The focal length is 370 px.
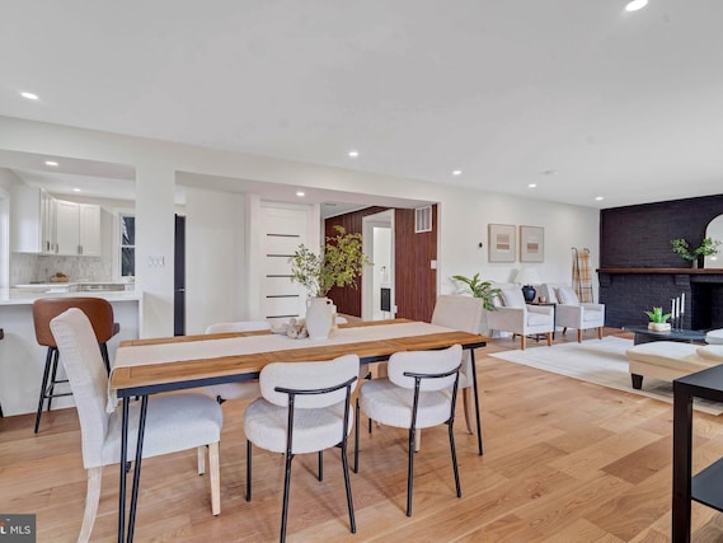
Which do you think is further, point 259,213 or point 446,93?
point 259,213

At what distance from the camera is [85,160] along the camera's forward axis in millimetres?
3328

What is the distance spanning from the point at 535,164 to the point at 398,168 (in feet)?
5.46

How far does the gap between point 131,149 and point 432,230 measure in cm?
409

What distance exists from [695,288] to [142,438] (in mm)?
8532

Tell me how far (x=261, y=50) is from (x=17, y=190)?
481 cm

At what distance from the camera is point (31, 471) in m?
2.11

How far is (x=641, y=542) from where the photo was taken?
1.63 m

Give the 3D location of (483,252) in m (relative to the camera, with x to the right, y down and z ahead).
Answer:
(2.01, -0.32, 6.16)

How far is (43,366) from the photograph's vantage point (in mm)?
3014

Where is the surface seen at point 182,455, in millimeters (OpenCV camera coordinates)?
(-1137, 1167, 2332)

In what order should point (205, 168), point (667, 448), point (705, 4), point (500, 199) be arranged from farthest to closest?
point (500, 199), point (205, 168), point (667, 448), point (705, 4)

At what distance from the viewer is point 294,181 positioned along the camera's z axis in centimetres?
436

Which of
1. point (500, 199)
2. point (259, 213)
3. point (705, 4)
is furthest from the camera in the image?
point (500, 199)

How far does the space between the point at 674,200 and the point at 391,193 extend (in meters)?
5.64

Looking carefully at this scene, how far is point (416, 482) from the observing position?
2057 millimetres

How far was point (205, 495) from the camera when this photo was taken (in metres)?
1.93

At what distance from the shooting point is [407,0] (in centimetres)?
175

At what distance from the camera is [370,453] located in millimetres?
2396

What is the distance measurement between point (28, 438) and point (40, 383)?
24.9 inches

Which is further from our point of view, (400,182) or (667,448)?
(400,182)

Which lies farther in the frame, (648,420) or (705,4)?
(648,420)

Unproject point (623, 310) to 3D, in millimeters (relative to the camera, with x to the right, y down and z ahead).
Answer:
(5256, 790, 7570)
